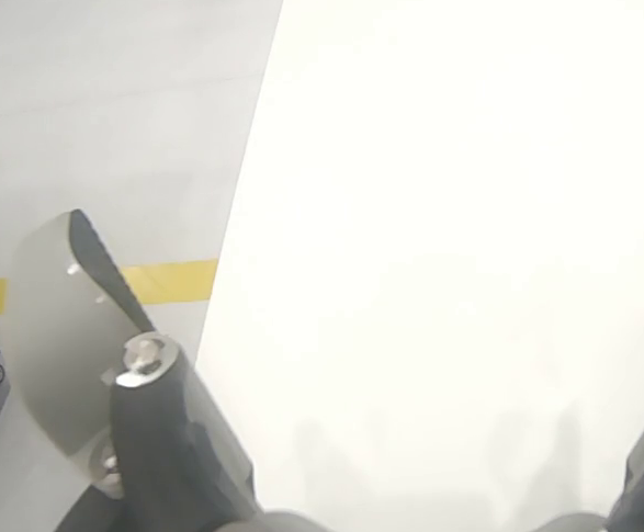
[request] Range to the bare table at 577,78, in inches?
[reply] roughly 13.3 in
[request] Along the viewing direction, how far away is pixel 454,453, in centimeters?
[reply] roughly 24.8 cm
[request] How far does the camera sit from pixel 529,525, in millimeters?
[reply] roughly 220 mm
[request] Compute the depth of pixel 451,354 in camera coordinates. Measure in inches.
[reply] roughly 10.7 in
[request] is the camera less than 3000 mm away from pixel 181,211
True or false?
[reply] true
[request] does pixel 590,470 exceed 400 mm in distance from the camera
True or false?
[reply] false
